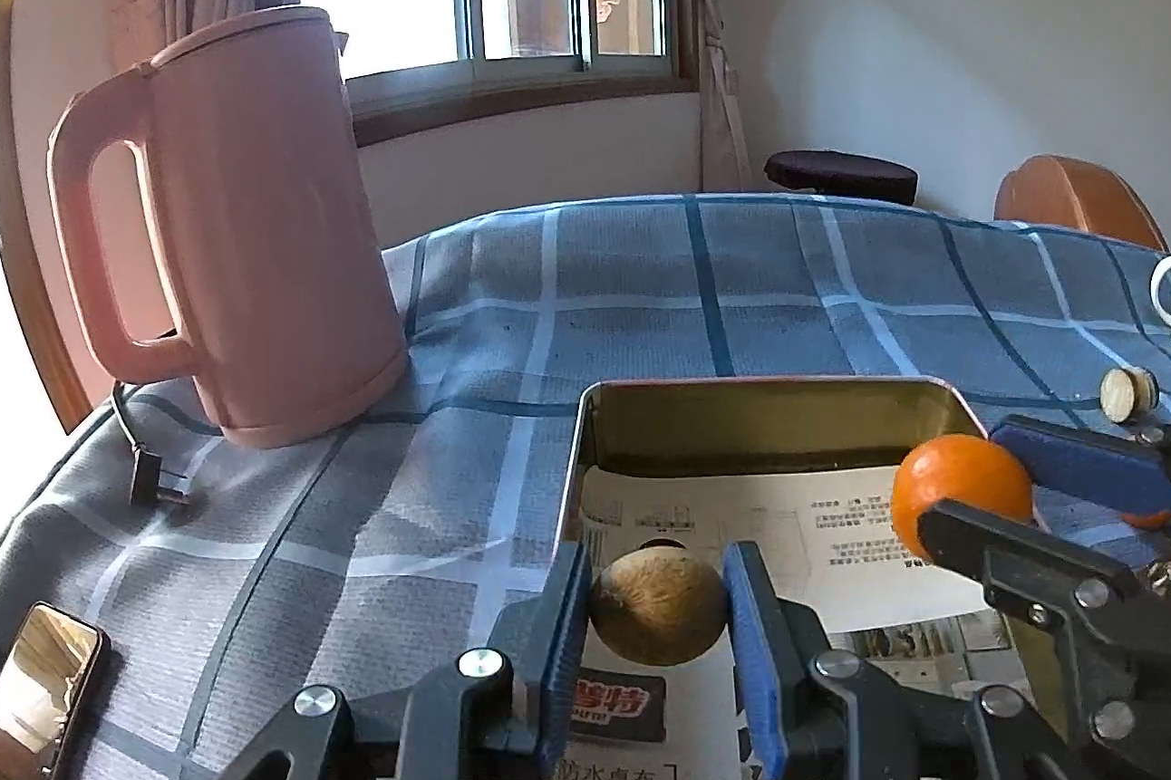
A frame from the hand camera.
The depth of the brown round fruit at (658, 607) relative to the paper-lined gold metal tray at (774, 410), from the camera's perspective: closer.
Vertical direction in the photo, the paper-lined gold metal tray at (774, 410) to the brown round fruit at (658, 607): down.
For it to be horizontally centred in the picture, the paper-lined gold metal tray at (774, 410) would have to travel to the left.
